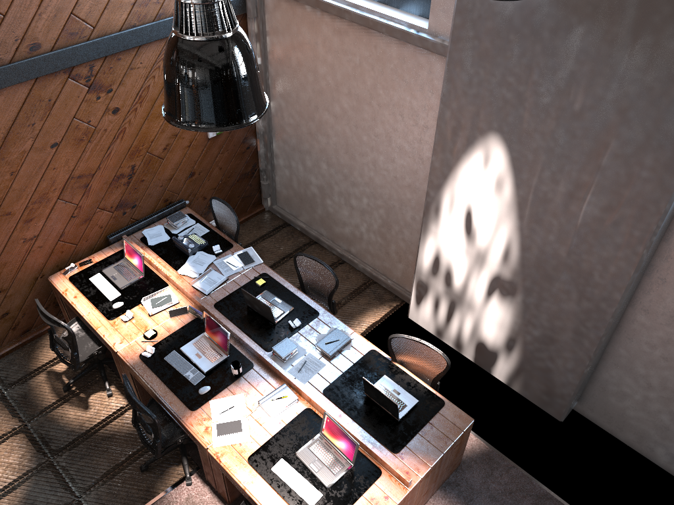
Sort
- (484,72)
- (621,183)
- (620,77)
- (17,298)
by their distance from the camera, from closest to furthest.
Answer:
(620,77), (621,183), (484,72), (17,298)

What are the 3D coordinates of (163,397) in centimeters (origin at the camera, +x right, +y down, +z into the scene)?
(-148, 124, 499)

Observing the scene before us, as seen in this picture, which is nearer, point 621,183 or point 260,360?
point 621,183

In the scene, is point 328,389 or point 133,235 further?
point 133,235

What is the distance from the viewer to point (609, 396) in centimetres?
545

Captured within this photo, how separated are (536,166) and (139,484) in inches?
170

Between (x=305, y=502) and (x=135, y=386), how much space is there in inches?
85.2

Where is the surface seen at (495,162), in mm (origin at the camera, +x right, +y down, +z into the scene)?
(1273, -723, 4695)

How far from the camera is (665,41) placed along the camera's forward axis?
3415 millimetres

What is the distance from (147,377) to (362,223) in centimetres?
299

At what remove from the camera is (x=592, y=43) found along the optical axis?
3.71 meters

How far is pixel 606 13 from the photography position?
357 cm

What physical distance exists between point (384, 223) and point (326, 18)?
224 cm

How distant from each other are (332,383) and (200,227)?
261cm

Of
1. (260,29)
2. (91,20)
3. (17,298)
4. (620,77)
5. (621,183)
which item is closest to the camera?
(620,77)

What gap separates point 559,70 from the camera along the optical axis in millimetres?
3952

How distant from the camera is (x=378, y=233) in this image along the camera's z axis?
22.1 feet

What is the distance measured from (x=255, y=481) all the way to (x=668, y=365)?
349cm

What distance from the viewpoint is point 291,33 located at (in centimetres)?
618

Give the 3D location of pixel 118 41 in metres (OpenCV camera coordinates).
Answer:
(-2.04, -1.97, 5.44)

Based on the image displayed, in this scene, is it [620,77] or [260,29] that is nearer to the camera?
[620,77]

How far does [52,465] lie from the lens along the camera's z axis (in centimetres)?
531

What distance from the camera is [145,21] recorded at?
18.3ft
